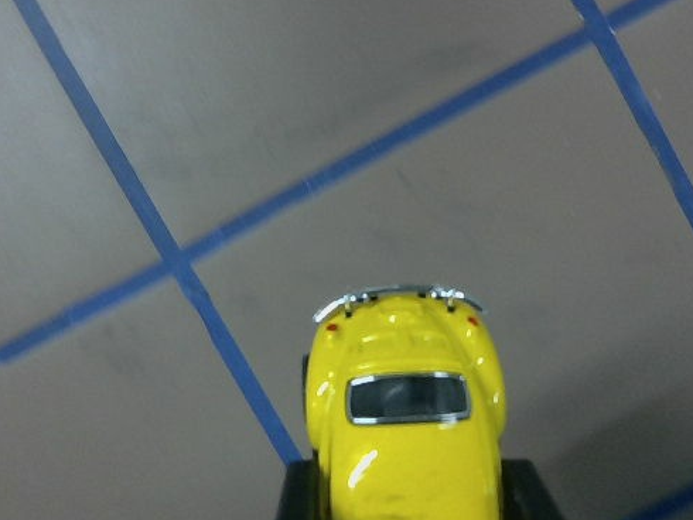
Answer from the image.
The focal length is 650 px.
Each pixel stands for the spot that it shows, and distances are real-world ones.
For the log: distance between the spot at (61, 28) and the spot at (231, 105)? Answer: Best guess: 92 mm.
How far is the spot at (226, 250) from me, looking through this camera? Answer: Looks like 332 mm.
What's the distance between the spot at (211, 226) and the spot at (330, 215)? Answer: My estimate is 60 mm.
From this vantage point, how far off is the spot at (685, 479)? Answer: Roughly 330 mm from the viewpoint.
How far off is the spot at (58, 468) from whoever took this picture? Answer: 343 mm or so.
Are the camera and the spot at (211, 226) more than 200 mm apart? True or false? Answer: true
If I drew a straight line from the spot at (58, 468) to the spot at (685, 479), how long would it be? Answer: About 323 mm.
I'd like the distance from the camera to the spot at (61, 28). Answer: Somewhere near 327 mm.
